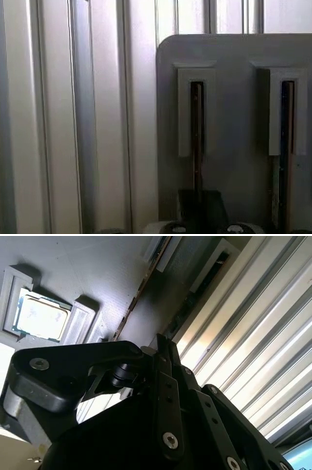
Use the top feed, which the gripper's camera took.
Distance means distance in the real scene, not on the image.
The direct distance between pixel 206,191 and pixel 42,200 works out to 81 millimetres.
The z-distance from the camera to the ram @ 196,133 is 152 millimetres.
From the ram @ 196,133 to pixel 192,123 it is 4 millimetres.
